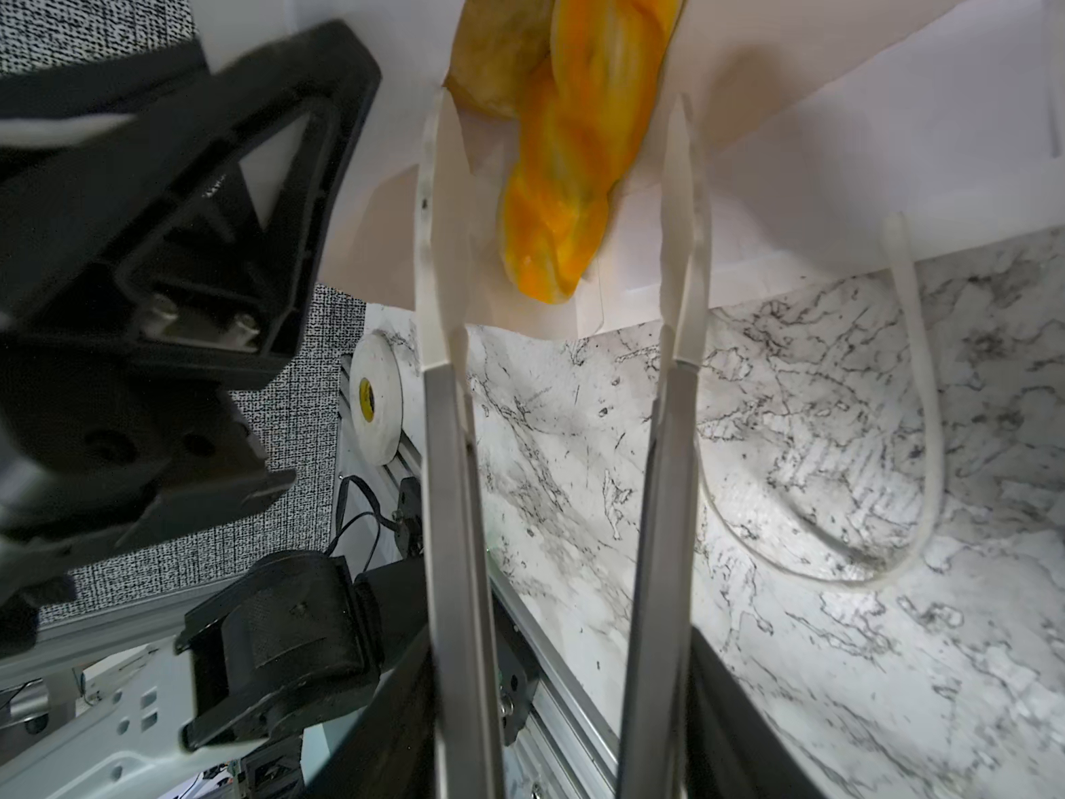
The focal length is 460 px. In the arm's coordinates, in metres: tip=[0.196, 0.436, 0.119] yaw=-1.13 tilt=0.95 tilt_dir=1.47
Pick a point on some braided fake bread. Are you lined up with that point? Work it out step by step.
Braided fake bread: pixel (568, 177)
Going straight down, the gripper lands at: (785, 537)
Gap right in the picture ≈ -0.065 m
Gap up in the picture ≈ 0.127 m
Picture right, in the arm's axes = (cos(yaw), sin(yaw)) = (cos(-1.13), sin(-1.13)) = (0.427, -0.904)
Picture up, in the arm's axes = (-sin(yaw), cos(yaw)) = (0.904, 0.427)
Move = gap right × picture right + gap up × picture up = -0.065 × (0.427, -0.904) + 0.127 × (0.904, 0.427) = (0.087, 0.113) m
Target = tip + move = (0.196, 0.436) + (0.087, 0.113) = (0.283, 0.549) m
Distance to move = √(0.087² + 0.113²) = 0.143 m
Lined up (within 0.02 m)? 0.143 ≥ 0.02, so no
